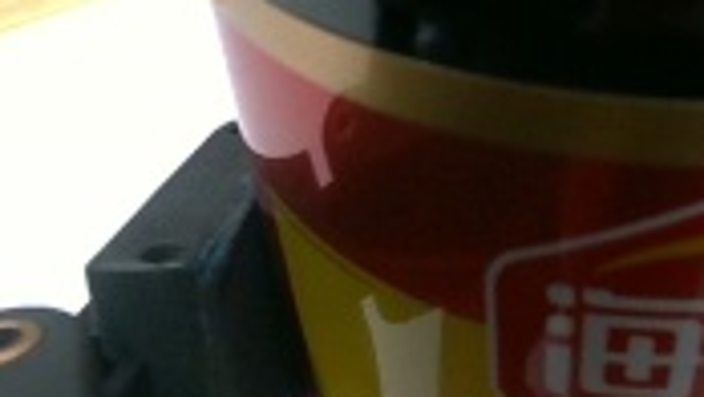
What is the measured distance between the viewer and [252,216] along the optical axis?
87 mm

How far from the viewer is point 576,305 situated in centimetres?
5.9

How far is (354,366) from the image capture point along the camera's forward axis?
0.078 metres

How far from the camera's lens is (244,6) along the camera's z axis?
6.3 centimetres

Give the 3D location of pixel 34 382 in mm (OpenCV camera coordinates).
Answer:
(-24, 14, 75)

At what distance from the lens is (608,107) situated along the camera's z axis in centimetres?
5.0

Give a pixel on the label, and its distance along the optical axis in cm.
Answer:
(629, 394), 6.3 cm

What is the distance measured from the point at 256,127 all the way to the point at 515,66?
0.088 feet

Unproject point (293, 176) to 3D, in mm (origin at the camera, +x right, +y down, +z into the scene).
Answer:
(-4, -2, 69)

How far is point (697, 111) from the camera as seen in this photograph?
1.91 inches

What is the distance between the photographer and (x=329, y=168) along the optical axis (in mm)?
65

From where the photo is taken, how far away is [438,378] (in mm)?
70

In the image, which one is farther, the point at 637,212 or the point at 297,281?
the point at 297,281

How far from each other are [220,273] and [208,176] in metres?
0.017

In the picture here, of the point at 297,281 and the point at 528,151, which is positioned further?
the point at 297,281

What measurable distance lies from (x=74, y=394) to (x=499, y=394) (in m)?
0.032
